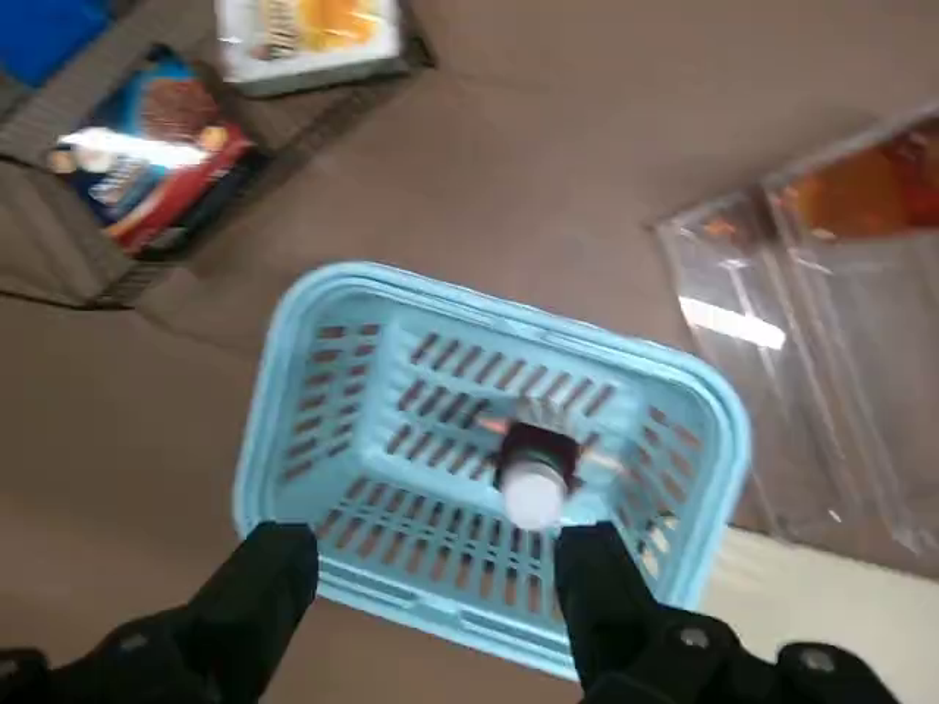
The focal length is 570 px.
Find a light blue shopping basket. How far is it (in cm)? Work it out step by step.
Position in the image: (367, 283)
Opposite edges: (252, 405), (719, 543)
Apparent size = sqrt((719 - 252)^2 + (543 - 405)^2) = 487 px
Real size ≈ 32.2 cm
Distance from the camera = focal length * real size / apparent size = 570 * 32.2 / 487 = 37.7 cm
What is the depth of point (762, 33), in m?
0.49
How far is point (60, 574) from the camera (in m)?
0.63
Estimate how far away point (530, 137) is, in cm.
52.2
